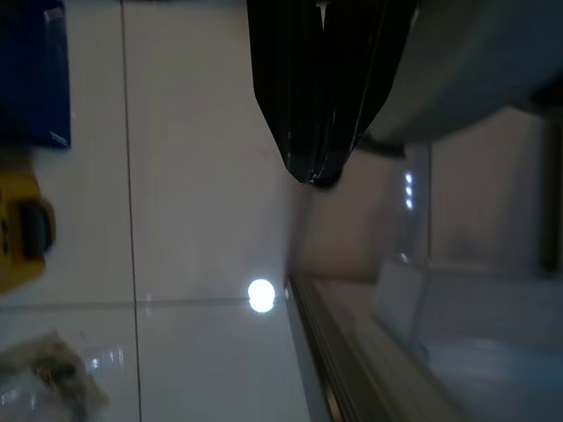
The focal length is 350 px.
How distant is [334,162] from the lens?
9.2cm

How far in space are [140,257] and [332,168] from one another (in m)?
0.648

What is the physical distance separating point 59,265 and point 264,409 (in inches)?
18.61

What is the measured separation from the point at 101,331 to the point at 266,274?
0.323 metres

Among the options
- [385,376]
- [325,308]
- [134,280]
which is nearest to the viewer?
[385,376]

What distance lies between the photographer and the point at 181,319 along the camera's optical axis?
2.191ft

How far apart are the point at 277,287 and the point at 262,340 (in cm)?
10.6

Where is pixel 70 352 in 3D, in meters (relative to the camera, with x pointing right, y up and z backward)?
(-0.386, -0.246, -0.634)

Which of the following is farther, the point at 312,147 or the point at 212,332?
the point at 212,332

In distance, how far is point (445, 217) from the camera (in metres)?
0.779

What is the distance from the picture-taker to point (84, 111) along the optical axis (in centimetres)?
66.0

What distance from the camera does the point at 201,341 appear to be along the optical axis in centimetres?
66.8

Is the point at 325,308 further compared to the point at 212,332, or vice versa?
the point at 212,332

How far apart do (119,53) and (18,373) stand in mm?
582

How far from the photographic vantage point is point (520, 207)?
81.1cm

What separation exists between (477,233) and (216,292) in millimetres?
603

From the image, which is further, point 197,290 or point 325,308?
point 197,290

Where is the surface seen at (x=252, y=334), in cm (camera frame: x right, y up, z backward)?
(-5.8, -22.8, -68.1)

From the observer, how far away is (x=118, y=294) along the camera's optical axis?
656 mm

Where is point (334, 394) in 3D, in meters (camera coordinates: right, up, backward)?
(0.040, -0.134, -0.263)

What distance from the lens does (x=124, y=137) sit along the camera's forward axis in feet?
2.199

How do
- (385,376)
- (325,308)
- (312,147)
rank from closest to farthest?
1. (312,147)
2. (385,376)
3. (325,308)

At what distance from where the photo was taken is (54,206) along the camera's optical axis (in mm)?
655
